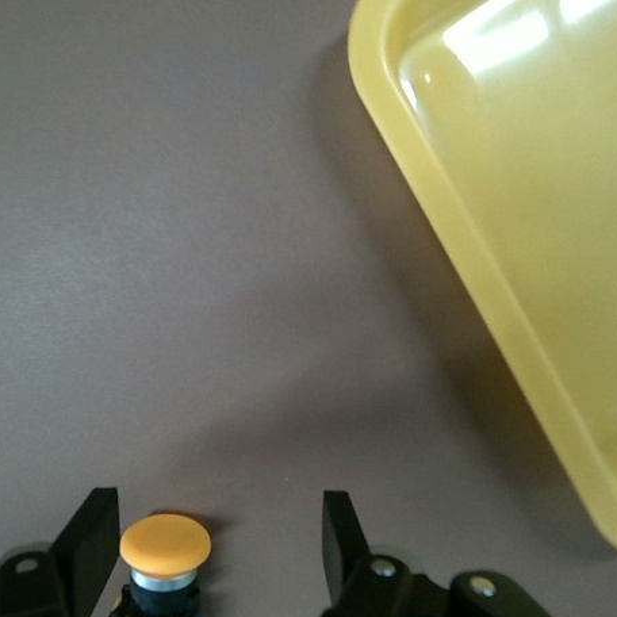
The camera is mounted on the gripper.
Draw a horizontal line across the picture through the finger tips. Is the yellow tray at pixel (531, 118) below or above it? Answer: Above.
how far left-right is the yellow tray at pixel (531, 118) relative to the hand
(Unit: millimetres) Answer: right 126
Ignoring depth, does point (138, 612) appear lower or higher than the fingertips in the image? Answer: Lower.
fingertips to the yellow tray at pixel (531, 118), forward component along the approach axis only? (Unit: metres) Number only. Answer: 0.071
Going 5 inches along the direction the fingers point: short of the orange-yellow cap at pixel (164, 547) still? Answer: No.
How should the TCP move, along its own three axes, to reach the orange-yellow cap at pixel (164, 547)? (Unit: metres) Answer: left 0.029, then down 0.040, then forward 0.053
